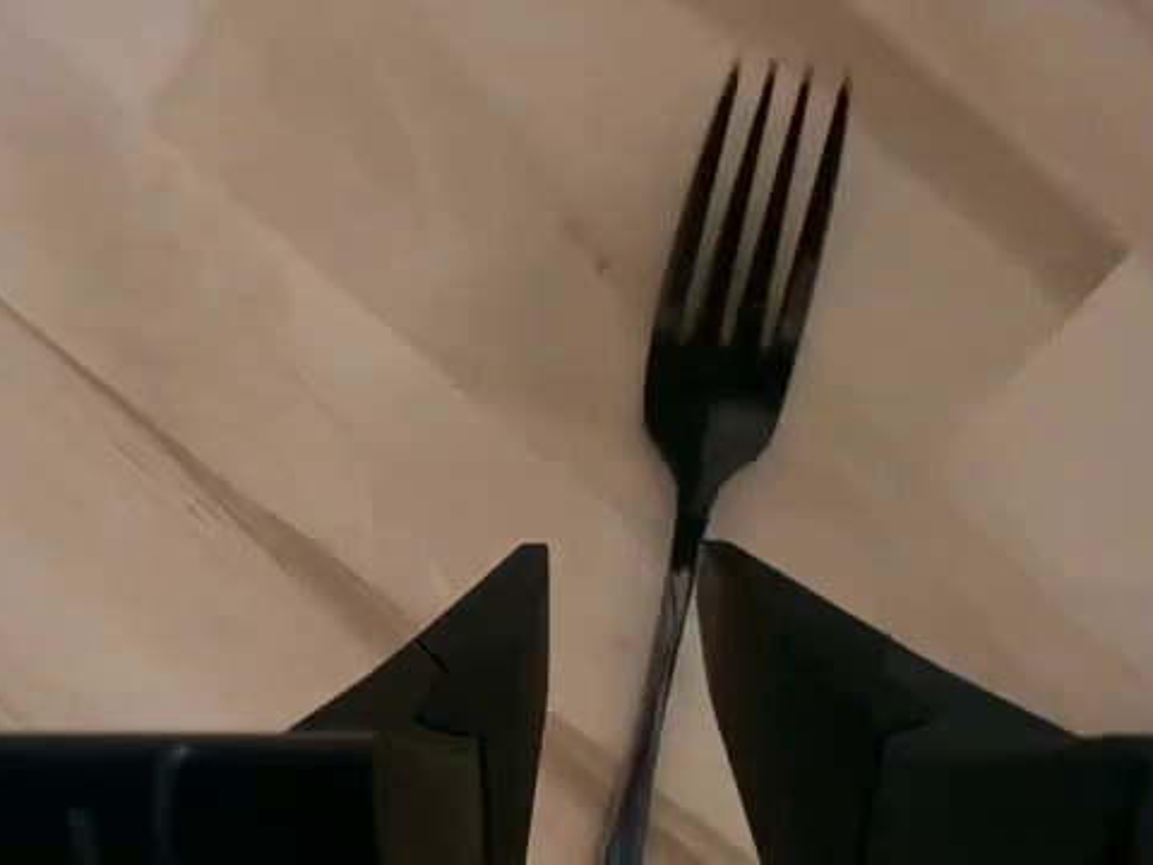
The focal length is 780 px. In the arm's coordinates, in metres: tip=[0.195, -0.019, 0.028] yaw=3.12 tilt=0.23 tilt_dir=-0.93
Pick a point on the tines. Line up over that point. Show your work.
Tines: at (736, 236)
Going straight down, the gripper lands at: (643, 501)
Gap right in the picture ≈ 0.015 m
Gap up in the picture ≈ 0.047 m
Picture right, in the arm's axes = (cos(yaw), sin(yaw)) = (cos(3.12), sin(3.12)) = (-1.000, 0.022)
Picture up, in the arm's axes = (-sin(yaw), cos(yaw)) = (-0.022, -1.000)
Move = gap right × picture right + gap up × picture up = 0.015 × (-1.000, 0.022) + 0.047 × (-0.022, -1.000) = (-0.016, -0.047) m
Goal = tip + move = (0.195, -0.019) + (-0.016, -0.047) = (0.179, -0.066) m
Length of the move = √((-0.016)² + (-0.047)²) = 0.050 m
Lined up before moving (within 0.02 m)? 0.050 ≥ 0.02, so no
